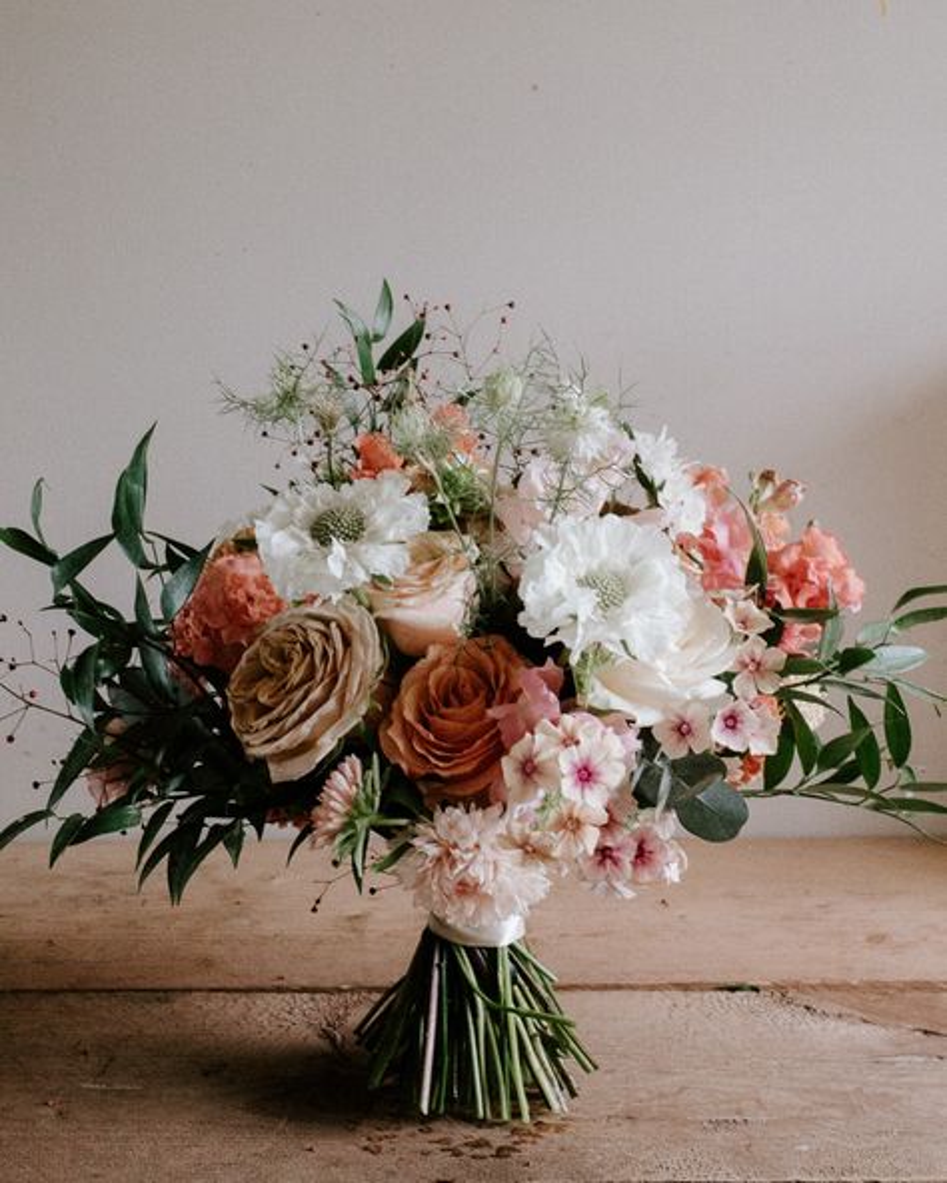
| camera depth of the bundled green stem | 932 mm |
| the white ribbon wrap distance from lens | 933 mm |
| the peach rose at (304, 684) depth from viewpoint | 838 mm |
| more distant: pixel (868, 910) or the white rose at (668, 670) | Pixel (868, 910) |
| pixel (226, 958) distance to camera | 1109 mm |
